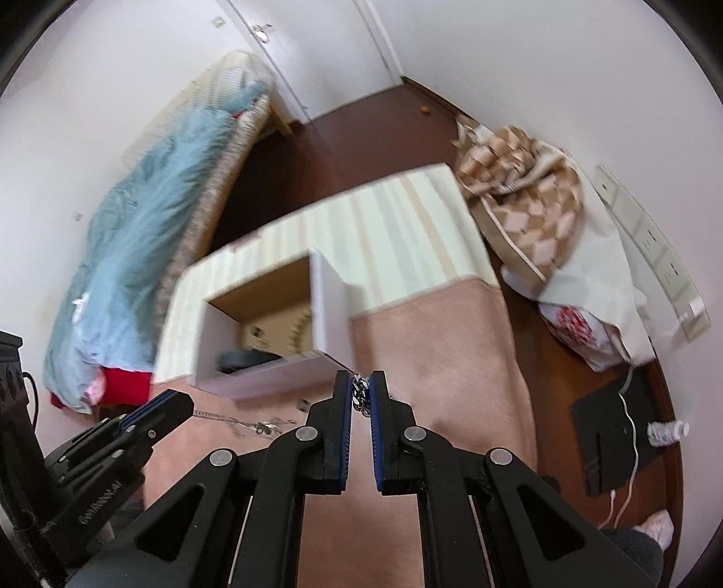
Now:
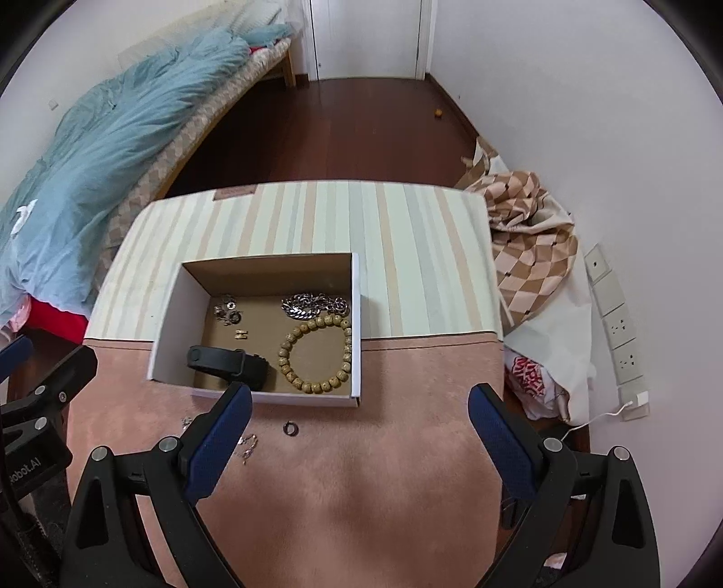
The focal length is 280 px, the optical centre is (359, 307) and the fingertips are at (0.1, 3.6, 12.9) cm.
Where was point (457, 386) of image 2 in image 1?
[441, 335]
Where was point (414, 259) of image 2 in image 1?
[386, 240]
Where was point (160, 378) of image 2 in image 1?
[202, 387]
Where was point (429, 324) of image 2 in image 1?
[406, 287]
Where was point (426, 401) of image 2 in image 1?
[413, 356]
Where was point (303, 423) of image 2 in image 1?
[310, 398]
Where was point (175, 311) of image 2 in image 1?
[208, 337]
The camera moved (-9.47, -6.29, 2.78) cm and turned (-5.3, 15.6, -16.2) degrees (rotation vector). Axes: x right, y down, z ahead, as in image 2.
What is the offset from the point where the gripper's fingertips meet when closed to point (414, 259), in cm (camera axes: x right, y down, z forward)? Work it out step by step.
Same point in image 1: (386, 240)
Lens distortion: small
Corrected for the turn = (386, 240) rotated by (5.3, -15.6, 16.2) degrees = (332, 212)
Disparity in x = 332 − 414 = -82 px
Pixels from centre = 332 − 359 = -27 px
Depth = (focal length × move right − pixels from centre × move ahead) / disparity = (280 × (-9.47) − (-27) × 2.78) / (-82) = (-2651.6 − (-75.06)) / (-82) = -2576.54 / (-82) = 31.4 cm
Right of the camera ≈ 6.3 cm
Down from the camera ≈ -5.5 cm
Offset = (right, down, depth) − fingertips = (6.3, -5.5, 31.4) − (0.1, 3.6, 12.9) = (6.2, -9.1, 18.5) cm
Would closing now pinch that exact spot? no
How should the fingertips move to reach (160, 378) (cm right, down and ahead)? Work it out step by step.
Same point in image 1: (202, 387)
Lens distortion: noticeable, but triangulation still works here
Corrected for the turn = (202, 387) rotated by (5.3, -15.6, 16.2) degrees = (67, 306)
Disparity in x = 67 − 160 = -93 px
Pixels from centre = 67 − 359 = -292 px
Depth = (focal length × move right − pixels from centre × move ahead) / disparity = (280 × (-9.47) − (-292) × 2.78) / (-93) = (-2651.6 − (-811.76)) / (-93) = -1839.84 / (-93) = 19.8 cm
Right of the camera ≈ -17.9 cm
Down from the camera ≈ 6.4 cm
Offset = (right, down, depth) − fingertips = (-17.9, 6.4, 19.8) − (0.1, 3.6, 12.9) = (-18.0, 2.8, 6.9) cm
Would closing now pinch that exact spot? no
